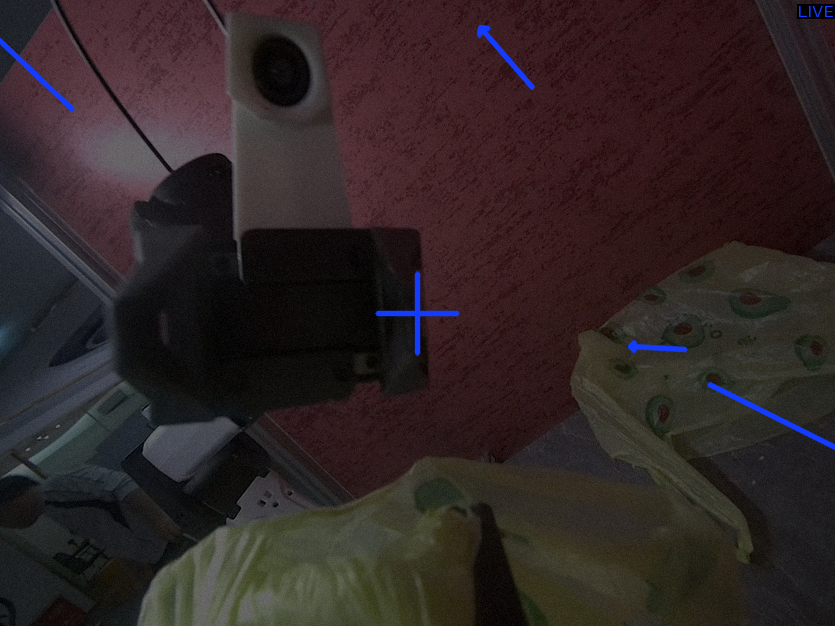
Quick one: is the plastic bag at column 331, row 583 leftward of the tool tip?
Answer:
yes
